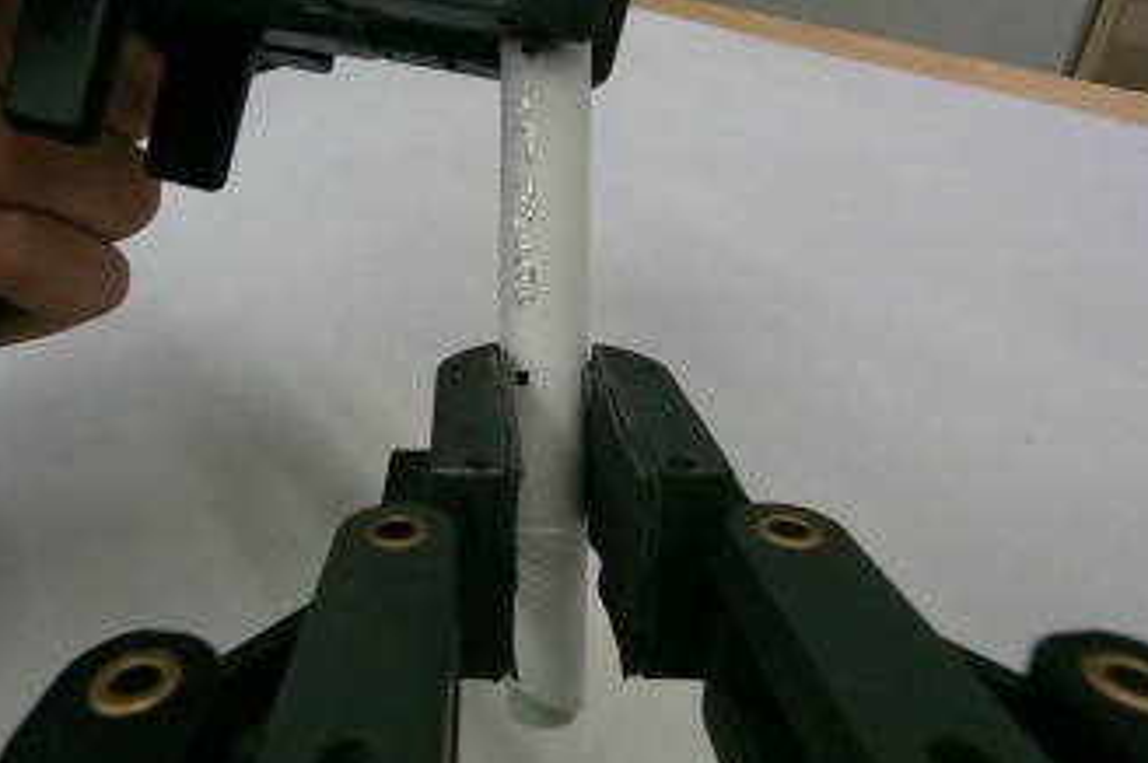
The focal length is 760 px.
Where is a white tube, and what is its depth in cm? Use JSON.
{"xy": [544, 75], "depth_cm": 8.7}
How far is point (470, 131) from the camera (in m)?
0.401
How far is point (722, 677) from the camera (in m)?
0.069
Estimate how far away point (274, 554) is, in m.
0.199
